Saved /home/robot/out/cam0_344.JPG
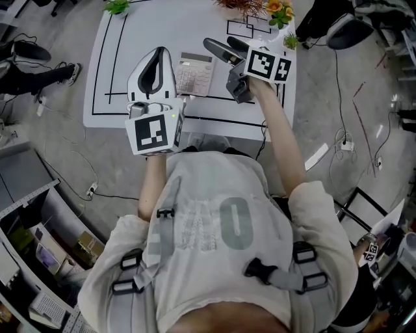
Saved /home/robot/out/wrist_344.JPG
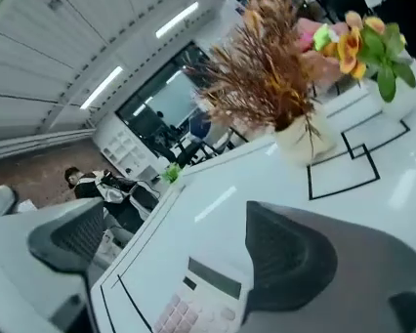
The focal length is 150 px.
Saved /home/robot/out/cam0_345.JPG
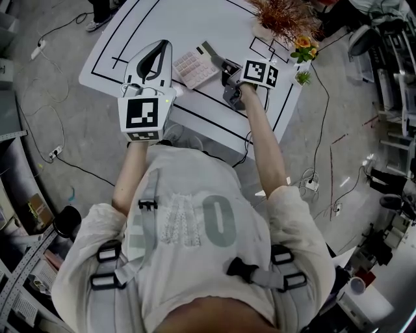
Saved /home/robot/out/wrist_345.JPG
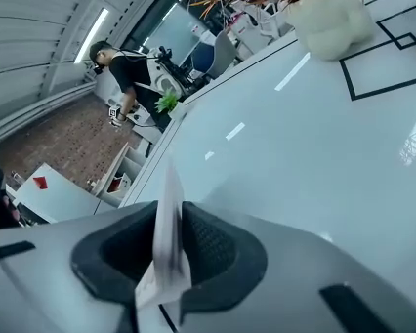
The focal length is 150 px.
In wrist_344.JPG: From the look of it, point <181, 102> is 415 cm from the camera.
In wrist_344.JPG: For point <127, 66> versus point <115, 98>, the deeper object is point <115, 98>.
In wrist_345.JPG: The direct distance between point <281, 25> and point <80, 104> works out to 424 cm.
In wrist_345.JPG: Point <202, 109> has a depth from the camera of 37 cm.
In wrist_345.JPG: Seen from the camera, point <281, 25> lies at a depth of 90 cm.
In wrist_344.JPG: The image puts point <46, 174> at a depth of 172 cm.
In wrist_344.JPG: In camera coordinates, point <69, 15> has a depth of 63 cm.
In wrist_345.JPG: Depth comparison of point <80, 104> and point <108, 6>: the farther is point <80, 104>.
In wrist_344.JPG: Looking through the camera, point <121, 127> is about 364 cm away.
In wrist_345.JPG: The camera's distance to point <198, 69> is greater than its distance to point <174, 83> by 107 cm.
